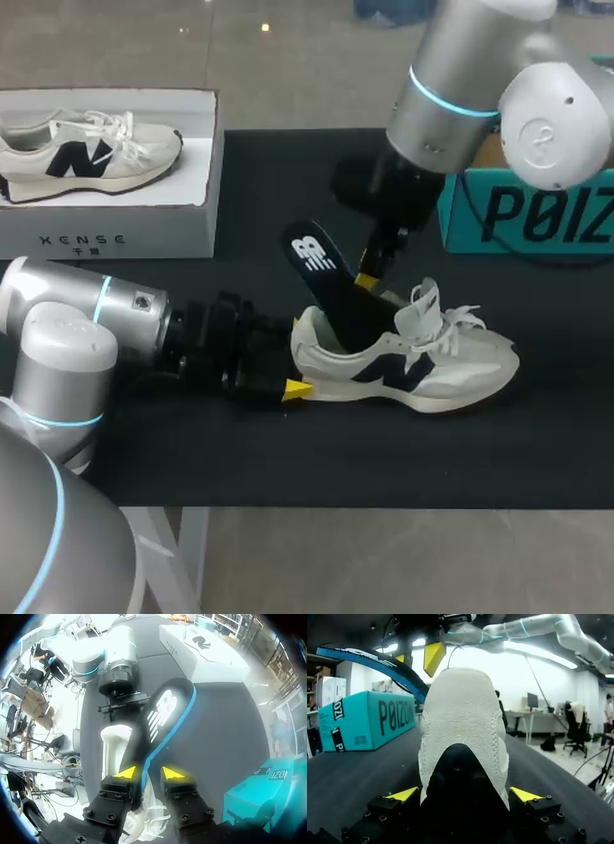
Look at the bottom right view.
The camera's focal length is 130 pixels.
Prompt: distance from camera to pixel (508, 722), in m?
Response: Its depth is about 2.99 meters.

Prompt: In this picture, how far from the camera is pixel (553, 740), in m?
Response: Somewhere near 2.27 meters.

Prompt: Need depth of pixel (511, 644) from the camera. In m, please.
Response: 2.61 meters.

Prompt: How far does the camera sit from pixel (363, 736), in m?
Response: 0.28 meters, roughly.

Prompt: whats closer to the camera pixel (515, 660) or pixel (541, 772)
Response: That's pixel (541, 772).

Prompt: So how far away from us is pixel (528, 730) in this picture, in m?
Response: About 3.16 meters.

